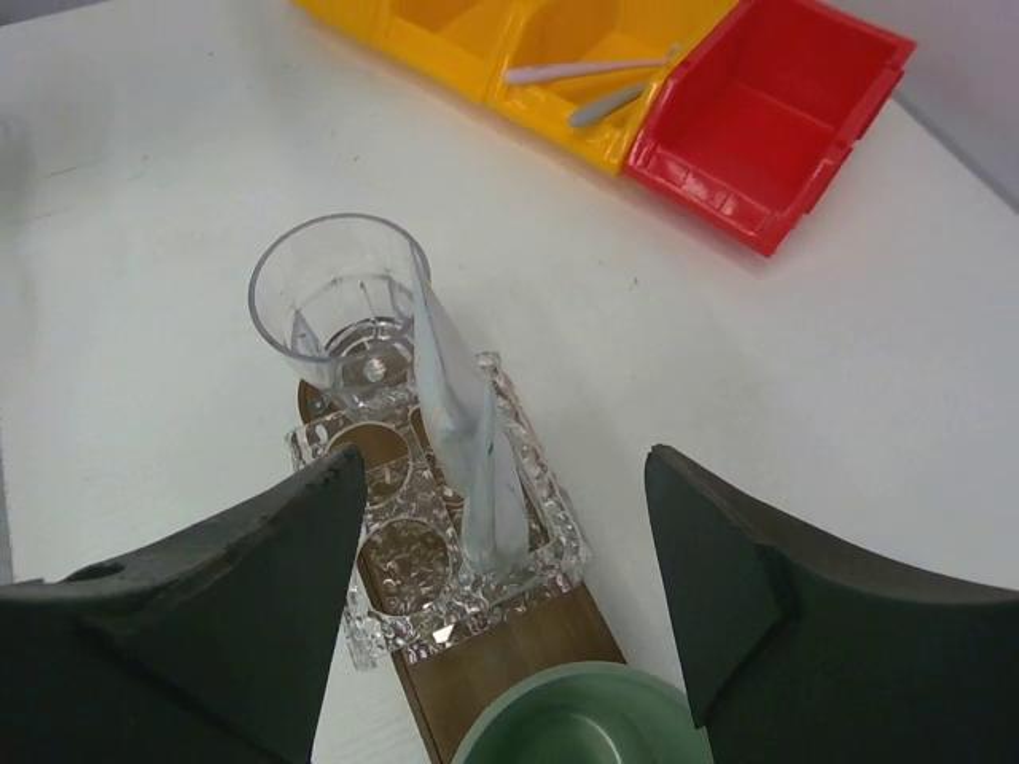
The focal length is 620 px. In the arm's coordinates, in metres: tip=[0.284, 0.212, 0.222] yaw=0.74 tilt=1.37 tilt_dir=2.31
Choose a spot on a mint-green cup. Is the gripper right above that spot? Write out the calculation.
Mint-green cup: pixel (550, 731)
Spot straight below the gripper: (507, 548)
Gap right in the picture: about 0.018 m
Gap up in the picture: about -0.063 m
Picture right, in the arm's axes = (cos(yaw), sin(yaw)) = (cos(0.74), sin(0.74)) = (0.738, 0.674)
Picture up, in the arm's axes = (-sin(yaw), cos(yaw)) = (-0.674, 0.738)
Move = gap right * picture right + gap up * picture up = 0.018 * (0.738, 0.674) + (-0.063) * (-0.674, 0.738) = (0.056, -0.034) m
New position = tip + move = (0.284, 0.212) + (0.056, -0.034) = (0.340, 0.178) m
Length of the move = sqrt(0.056^2 + (-0.034)^2) = 0.066 m
Lined up (within 0.02 m)? 0.066 >= 0.02, so no
